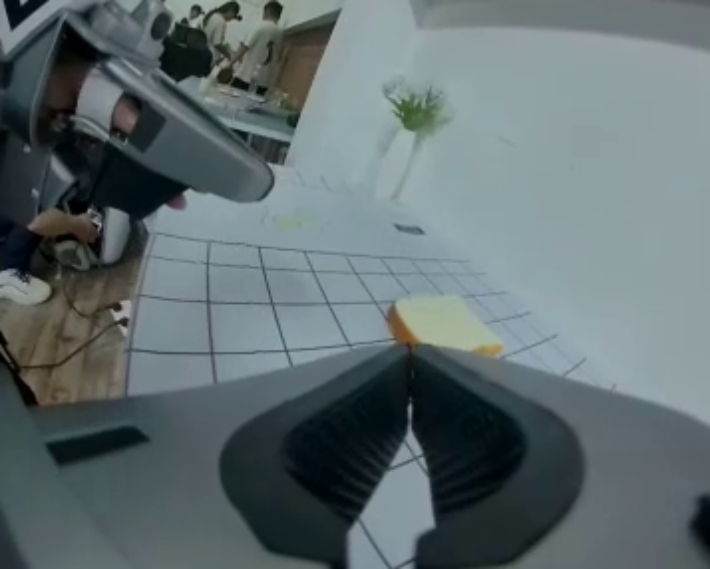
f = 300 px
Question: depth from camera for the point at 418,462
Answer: Its depth is about 26.1 centimeters.

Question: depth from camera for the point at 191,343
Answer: Its depth is about 28.6 centimeters.

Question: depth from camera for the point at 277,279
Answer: Its depth is about 40.0 centimeters.

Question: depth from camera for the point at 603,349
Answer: Its depth is about 41.4 centimeters.

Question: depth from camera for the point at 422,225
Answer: Its depth is about 74.4 centimeters.

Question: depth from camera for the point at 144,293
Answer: Its depth is about 30.3 centimeters.

